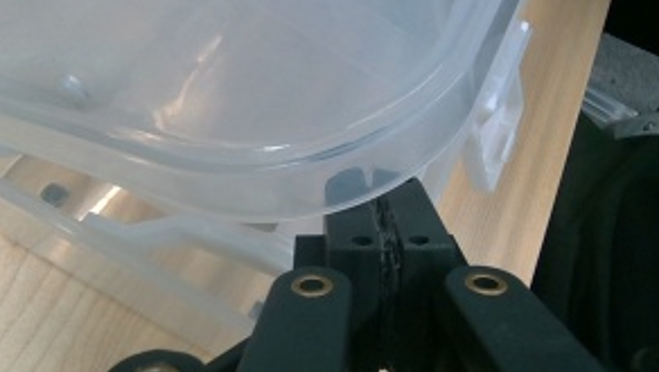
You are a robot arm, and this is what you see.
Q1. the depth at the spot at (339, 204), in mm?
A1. approximately 102 mm

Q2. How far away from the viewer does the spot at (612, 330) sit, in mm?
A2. approximately 280 mm

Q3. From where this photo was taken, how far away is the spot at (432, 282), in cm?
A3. approximately 8.4 cm

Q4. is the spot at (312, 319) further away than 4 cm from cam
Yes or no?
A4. yes

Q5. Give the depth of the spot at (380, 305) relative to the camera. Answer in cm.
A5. approximately 8.6 cm

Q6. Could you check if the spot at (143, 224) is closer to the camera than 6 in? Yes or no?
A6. no

